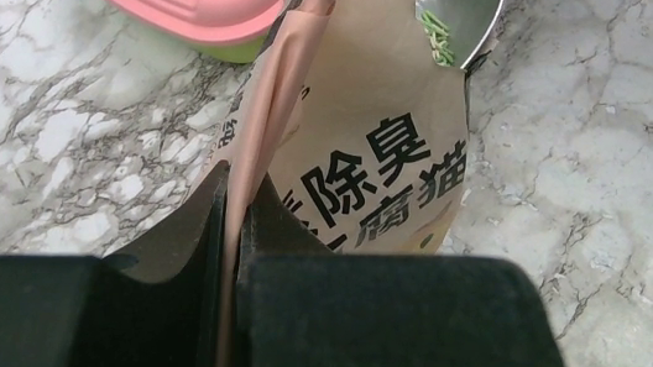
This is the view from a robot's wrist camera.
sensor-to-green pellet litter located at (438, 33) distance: 0.226m
